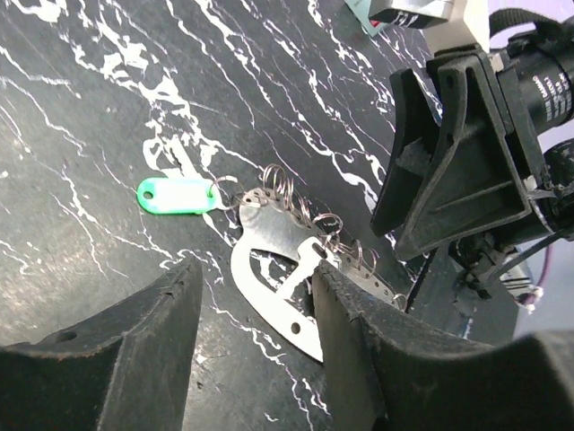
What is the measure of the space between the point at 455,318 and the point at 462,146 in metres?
0.200

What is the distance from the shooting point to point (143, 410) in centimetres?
7.4

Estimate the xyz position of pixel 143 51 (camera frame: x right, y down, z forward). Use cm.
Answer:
(-9.9, -11.3, 26.1)

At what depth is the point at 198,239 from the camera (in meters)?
0.230

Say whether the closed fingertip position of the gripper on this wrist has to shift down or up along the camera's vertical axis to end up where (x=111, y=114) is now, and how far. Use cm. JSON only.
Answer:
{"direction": "up", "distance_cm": 8.0}

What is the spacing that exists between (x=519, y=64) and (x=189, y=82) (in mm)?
214

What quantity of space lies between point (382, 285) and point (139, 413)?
0.253 metres

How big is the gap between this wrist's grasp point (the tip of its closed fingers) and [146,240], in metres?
0.090

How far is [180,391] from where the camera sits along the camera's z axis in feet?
0.354

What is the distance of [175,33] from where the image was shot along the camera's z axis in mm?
286

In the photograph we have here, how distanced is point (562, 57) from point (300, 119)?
0.595 ft

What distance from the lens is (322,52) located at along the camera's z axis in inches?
16.01

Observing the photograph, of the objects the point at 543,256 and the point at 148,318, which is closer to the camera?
the point at 148,318

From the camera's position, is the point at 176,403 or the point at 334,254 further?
the point at 334,254

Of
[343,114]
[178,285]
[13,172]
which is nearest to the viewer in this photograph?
[178,285]

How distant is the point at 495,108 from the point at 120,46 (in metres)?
0.233

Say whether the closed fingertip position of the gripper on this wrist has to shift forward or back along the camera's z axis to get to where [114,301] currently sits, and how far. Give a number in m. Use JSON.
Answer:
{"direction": "forward", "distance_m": 0.039}

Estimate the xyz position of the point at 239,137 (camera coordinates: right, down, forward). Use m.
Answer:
(-0.036, -0.057, 0.285)

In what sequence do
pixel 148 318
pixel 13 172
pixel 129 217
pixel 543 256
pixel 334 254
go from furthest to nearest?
pixel 543 256
pixel 334 254
pixel 129 217
pixel 13 172
pixel 148 318

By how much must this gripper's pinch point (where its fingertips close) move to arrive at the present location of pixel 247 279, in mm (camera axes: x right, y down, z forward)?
(-12, 21, 92)

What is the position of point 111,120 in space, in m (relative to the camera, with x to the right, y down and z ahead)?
(-0.105, -0.057, 0.225)

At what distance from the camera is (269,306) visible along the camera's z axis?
242 mm

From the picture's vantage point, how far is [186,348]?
4.60 inches

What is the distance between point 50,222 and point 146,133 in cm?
8.2

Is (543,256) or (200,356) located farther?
(543,256)

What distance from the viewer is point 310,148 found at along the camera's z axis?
0.331 metres

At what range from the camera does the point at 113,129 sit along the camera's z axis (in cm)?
22.4
